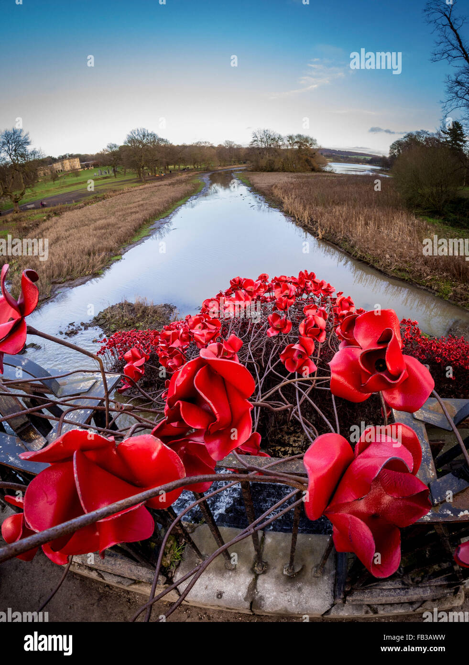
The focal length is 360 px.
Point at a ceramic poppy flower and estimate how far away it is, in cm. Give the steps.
Pixel: (95, 489)
Edges: (2, 532), (179, 458)
Size in the image = √((179 - 2)² + (532 - 458)²) = 192 px
True size ≈ 12.5 cm
Depth = focal length · true size / size in the image = 360 · 12.5 / 192 = 23.4 cm
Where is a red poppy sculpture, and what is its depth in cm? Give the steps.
Pixel: (368, 492)
Edges: (364, 432), (380, 576)
Size in the image = √((380 - 364)² + (576 - 432)²) = 145 px
True size ≈ 10.1 cm
Depth = focal length · true size / size in the image = 360 · 10.1 / 145 = 25.1 cm
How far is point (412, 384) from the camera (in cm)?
29.9
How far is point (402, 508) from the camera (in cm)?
24.8
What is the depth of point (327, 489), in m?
0.26
